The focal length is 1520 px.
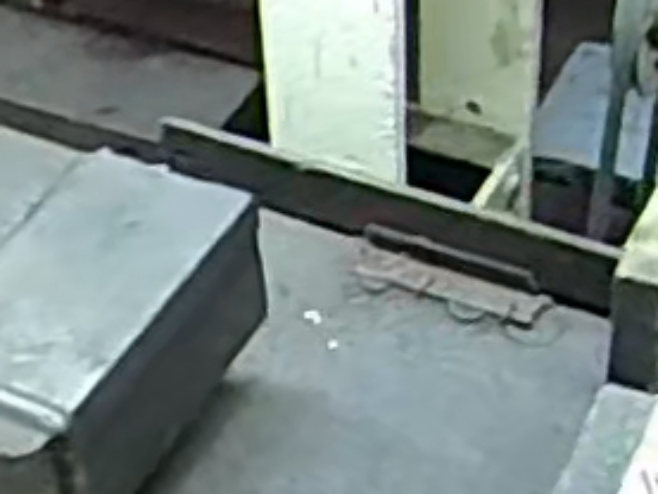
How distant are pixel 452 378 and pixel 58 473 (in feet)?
1.116

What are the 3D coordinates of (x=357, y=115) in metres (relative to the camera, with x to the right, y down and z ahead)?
(0.021, -0.095, 1.095)

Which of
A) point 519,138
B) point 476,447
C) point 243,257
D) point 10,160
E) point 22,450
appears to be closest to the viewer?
point 22,450

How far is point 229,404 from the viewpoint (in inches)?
36.12

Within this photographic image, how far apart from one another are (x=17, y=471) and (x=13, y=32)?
2.864 ft

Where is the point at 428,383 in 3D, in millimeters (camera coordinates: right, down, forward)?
(61, 83, 937)

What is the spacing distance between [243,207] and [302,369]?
0.168 meters

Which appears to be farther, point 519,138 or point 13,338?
point 519,138

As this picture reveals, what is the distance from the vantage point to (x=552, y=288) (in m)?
0.946

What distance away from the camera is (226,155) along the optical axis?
3.334 ft

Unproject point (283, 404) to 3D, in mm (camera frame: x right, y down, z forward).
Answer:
(-27, 95, 927)

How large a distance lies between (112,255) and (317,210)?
0.223 metres

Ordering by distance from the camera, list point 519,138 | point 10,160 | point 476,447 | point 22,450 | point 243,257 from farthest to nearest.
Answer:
point 519,138 > point 10,160 > point 476,447 > point 243,257 > point 22,450

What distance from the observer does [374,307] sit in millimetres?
965

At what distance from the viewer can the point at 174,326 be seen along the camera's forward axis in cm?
76.6

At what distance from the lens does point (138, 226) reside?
0.800 meters

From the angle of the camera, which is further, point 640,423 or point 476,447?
point 476,447

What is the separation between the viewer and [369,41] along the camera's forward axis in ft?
3.447

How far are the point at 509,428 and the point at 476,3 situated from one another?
0.537m

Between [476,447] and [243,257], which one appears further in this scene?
[476,447]

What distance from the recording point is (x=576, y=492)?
2.655 ft

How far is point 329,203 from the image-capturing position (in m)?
0.981

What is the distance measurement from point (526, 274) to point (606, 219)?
0.166 meters
